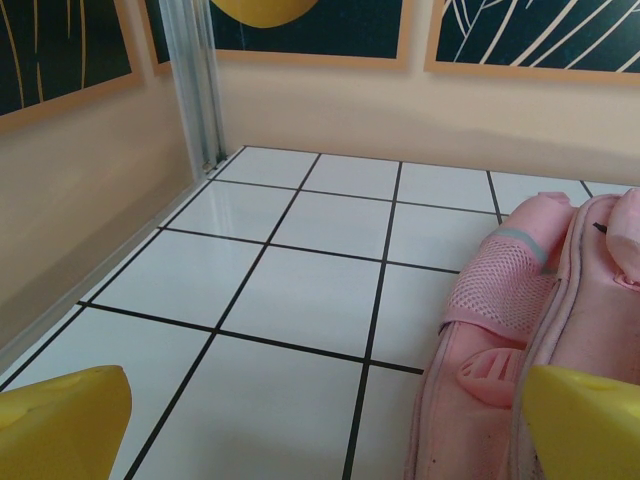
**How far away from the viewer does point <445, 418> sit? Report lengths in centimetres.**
17.6 centimetres.

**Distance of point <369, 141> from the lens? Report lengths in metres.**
0.483 metres.

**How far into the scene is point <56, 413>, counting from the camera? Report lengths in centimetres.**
7.1 centimetres.

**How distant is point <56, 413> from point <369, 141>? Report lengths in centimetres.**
45.3 centimetres.

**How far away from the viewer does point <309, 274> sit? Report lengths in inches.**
12.0 inches.

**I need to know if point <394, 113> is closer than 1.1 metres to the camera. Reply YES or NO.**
YES.

